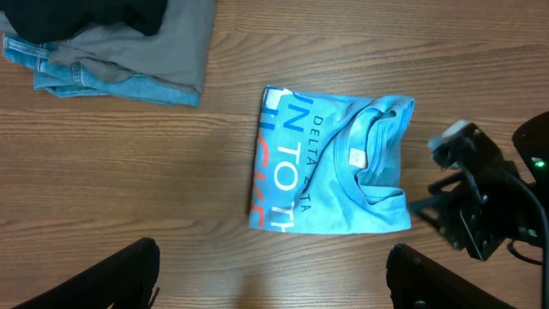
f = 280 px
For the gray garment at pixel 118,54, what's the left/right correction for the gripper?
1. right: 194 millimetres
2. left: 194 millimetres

2

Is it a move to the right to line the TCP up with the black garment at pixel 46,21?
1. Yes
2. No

2

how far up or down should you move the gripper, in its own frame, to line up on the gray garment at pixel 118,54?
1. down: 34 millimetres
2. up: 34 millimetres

2

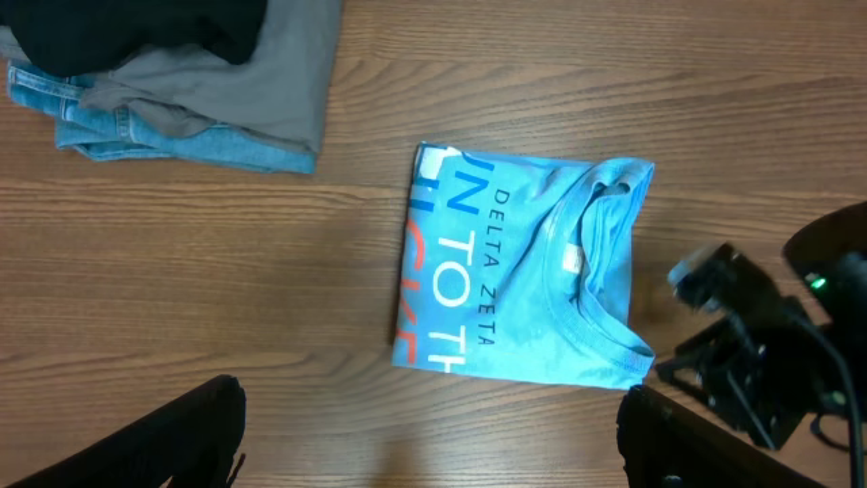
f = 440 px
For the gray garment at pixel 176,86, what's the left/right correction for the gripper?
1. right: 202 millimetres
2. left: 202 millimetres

2

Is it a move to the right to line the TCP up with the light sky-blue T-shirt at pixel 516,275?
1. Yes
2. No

1

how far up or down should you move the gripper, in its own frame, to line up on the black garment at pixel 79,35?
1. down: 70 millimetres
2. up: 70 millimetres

2

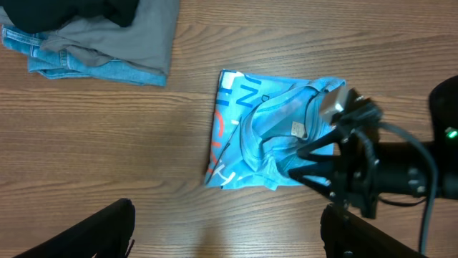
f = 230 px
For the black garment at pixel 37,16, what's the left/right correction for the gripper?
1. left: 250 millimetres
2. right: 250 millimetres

1

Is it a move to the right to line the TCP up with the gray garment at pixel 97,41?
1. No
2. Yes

1

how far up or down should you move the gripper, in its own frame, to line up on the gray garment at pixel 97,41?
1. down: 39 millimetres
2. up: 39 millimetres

2

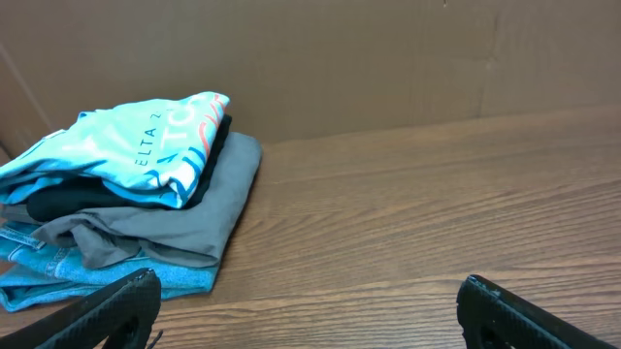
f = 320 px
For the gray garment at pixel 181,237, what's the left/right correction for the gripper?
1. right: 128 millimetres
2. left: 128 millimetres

2

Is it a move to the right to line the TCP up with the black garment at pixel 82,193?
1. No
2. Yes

1

